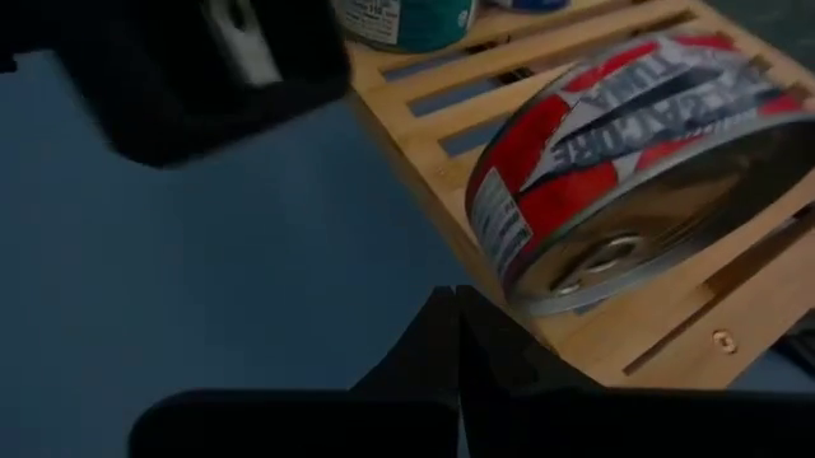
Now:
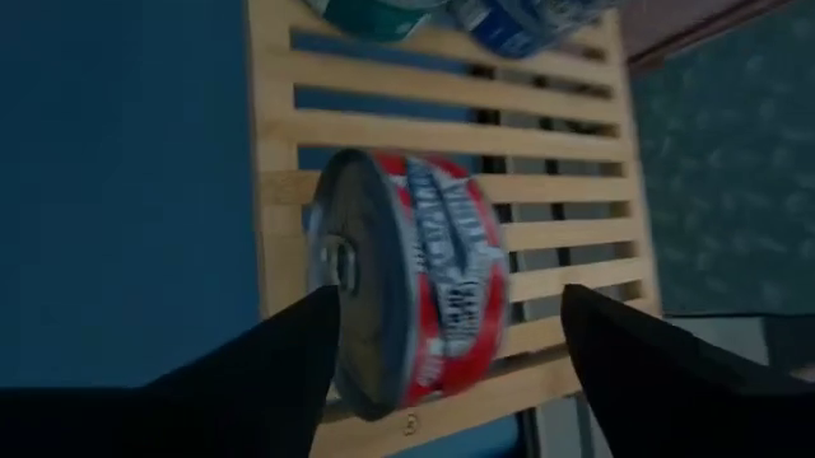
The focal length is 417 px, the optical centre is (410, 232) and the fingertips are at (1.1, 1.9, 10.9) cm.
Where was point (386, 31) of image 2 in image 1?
[451, 27]
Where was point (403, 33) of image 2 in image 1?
[464, 24]
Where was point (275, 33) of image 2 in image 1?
[369, 78]
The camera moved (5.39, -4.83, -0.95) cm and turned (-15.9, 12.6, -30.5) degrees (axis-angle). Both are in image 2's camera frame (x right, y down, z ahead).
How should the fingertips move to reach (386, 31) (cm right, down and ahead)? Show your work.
Same point in image 1: (451, 27)
Lens distortion: small
Corrected for the turn = (451, 27) rotated by (15.9, -12.6, 30.5) degrees = (510, -93)
Parallax in x = 510 − 386 = 124 px
Pixels from centre = 510 − 410 = 100 px
Depth = (focal length × move right − pixels from centre × move ahead) / parallax = (417 × 5.39 − 100 × (-0.95)) / 124 = (2247.63 − (-95)) / 124 = 2342.63 / 124 = 18.9 cm
Right of the camera = (x − centre x) × depth / focal length = (386 − 410) × 18.9 / 417 = -1.1 cm
Down from the camera = (y − centre y) × depth / focal length = (31 − 232) × 18.9 / 417 = -9.1 cm
From the fingertips = (right, down, depth) − fingertips = (-1.1, -9.1, 18.9) − (1.1, 1.9, 10.9) = (-2.2, -11.0, 8.0) cm
Between the fingers? no
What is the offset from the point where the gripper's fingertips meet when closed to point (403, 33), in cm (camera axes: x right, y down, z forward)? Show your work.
Same point in image 1: (464, 24)
Lens distortion: small
Corrected for the turn = (464, 24) rotated by (15.9, -12.6, 30.5) degrees = (523, -86)
Parallax in x = 523 − 403 = 120 px
Pixels from centre = 523 − 410 = 113 px
Depth = (focal length × move right − pixels from centre × move ahead) / parallax = (417 × 5.39 − 113 × (-0.95)) / 120 = (2247.63 − (-107.35)) / 120 = 2354.98 / 120 = 19.6 cm
Right of the camera = (x − centre x) × depth / focal length = (403 − 410) × 19.6 / 417 = -0.3 cm
Down from the camera = (y − centre y) × depth / focal length = (33 − 232) × 19.6 / 417 = -9.4 cm
From the fingertips = (right, down, depth) − fingertips = (-0.3, -9.4, 19.6) − (1.1, 1.9, 10.9) = (-1.4, -11.3, 8.7) cm
Between the fingers? no
